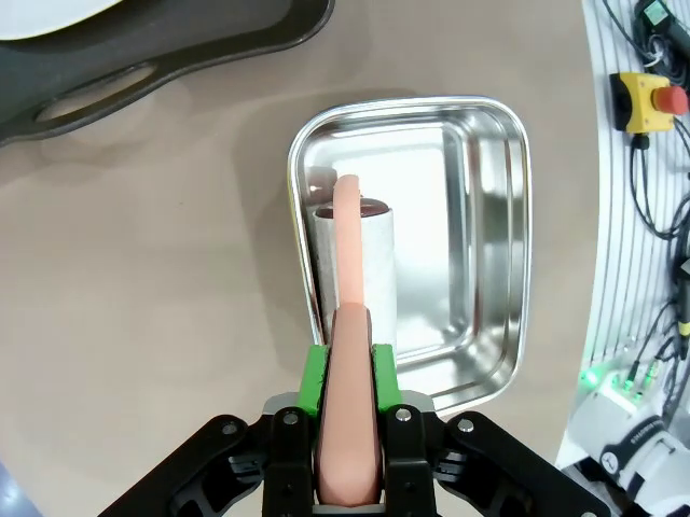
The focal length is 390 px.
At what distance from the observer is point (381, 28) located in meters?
0.205

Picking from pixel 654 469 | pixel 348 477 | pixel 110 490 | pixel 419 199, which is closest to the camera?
pixel 348 477

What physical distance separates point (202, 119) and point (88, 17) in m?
0.106

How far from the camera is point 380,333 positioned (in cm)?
20.4

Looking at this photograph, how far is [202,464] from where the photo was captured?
84 mm

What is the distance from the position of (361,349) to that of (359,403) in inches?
1.09

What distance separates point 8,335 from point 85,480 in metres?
0.155

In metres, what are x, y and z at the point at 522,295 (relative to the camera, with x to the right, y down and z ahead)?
(0.106, 0.019, 0.217)

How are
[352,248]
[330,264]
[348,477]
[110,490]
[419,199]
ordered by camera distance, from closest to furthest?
[348,477] → [352,248] → [330,264] → [419,199] → [110,490]

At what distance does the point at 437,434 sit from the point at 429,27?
225 mm

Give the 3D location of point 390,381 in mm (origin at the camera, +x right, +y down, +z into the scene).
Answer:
(15, 37, 121)

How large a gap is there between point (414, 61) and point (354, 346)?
0.577ft

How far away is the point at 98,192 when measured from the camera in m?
0.205

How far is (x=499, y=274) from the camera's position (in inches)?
9.27

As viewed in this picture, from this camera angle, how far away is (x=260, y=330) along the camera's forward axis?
25.1 cm

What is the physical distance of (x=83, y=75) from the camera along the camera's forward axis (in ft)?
0.585

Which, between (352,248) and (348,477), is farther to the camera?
(352,248)

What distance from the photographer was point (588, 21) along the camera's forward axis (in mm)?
364

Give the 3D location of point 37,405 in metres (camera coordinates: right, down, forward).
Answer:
(-0.253, 0.116, 0.236)

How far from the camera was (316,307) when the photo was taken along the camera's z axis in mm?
192

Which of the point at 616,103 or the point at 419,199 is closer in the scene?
the point at 419,199

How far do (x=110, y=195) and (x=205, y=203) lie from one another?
2.43 inches
